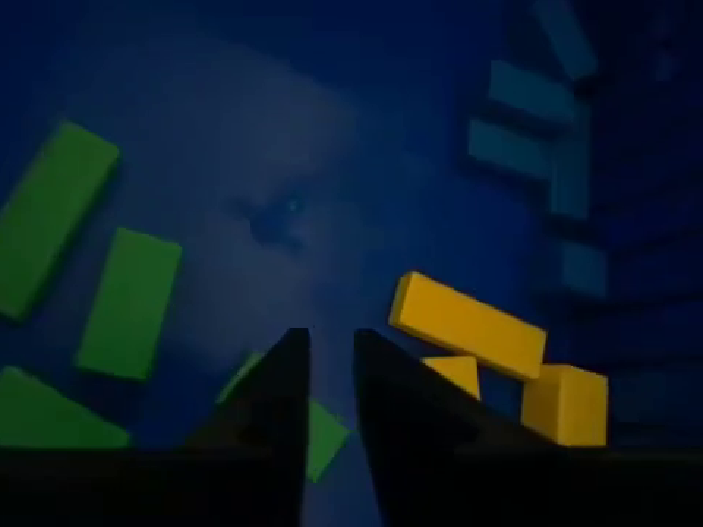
* **the green block @ [21, 417] side-to-side offset relative to the gripper:** left: 11.8 centimeters
* **the green block @ [21, 417] up/down from approach axis (gripper frame):** down: 6.4 centimeters
* **camera range to the green block @ [21, 417]:** 18.6 centimeters
* **forward gap from fingertips along the approach axis to the yellow block @ [438, 314]:** 12.7 centimeters
* **L/R offset from the jaws to the yellow block @ [438, 314]:** right: 6.5 centimeters
